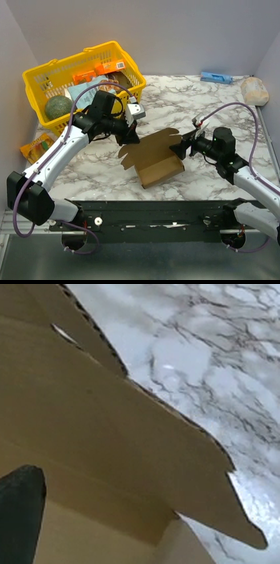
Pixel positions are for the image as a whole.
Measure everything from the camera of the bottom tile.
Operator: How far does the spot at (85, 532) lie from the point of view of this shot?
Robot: 10.6 inches
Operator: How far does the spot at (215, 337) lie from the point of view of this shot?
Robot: 13.1 inches
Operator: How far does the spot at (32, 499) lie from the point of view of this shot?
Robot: 5.7 inches
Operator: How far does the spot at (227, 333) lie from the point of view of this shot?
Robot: 13.1 inches
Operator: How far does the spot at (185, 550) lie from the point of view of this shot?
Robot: 7.7 inches
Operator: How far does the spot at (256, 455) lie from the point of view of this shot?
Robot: 11.7 inches
